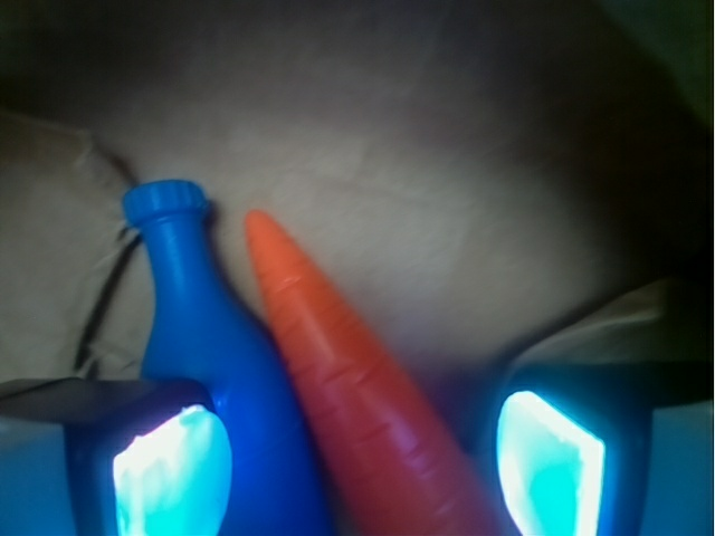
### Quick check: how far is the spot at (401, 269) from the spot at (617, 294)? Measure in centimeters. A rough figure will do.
roughly 6 cm

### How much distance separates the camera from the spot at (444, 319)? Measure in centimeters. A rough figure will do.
roughly 9 cm

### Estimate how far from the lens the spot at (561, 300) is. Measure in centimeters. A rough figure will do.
roughly 9 cm

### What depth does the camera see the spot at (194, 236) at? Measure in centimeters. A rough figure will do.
roughly 8 cm

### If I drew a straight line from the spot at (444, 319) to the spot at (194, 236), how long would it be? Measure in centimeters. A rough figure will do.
roughly 6 cm

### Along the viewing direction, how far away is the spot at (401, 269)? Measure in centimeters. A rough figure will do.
roughly 9 cm

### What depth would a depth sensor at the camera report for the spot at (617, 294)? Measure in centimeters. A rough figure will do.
roughly 9 cm

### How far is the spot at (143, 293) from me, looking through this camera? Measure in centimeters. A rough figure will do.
roughly 9 cm

